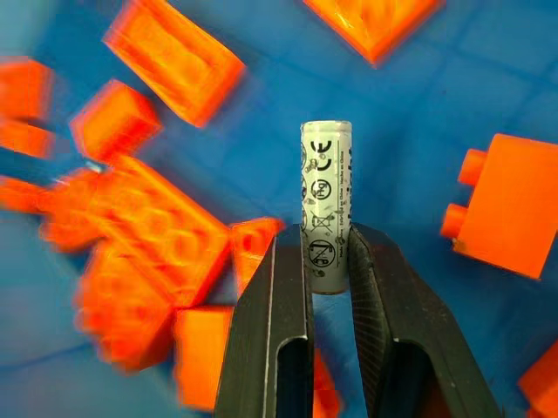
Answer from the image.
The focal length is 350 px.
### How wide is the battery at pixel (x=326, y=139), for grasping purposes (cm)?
1.3 cm

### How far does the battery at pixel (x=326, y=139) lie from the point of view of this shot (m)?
0.088 m

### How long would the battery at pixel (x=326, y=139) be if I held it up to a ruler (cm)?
4.6 cm

